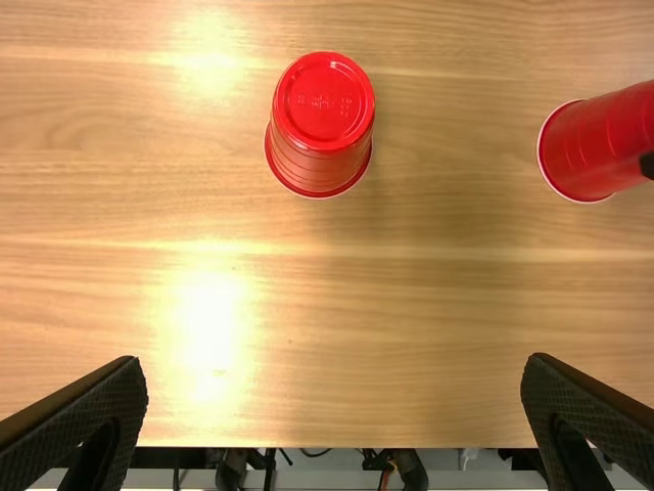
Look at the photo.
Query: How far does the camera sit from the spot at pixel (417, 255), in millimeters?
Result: 363 mm, roughly.
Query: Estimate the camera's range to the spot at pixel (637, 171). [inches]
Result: That's 11.7 in.
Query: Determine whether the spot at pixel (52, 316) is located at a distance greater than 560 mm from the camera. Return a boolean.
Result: false
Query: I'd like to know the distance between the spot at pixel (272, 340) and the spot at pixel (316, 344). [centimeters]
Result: 3.9 cm
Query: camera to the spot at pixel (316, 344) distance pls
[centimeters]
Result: Roughly 35.8 cm.
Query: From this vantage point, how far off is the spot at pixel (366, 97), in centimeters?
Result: About 24.6 cm.
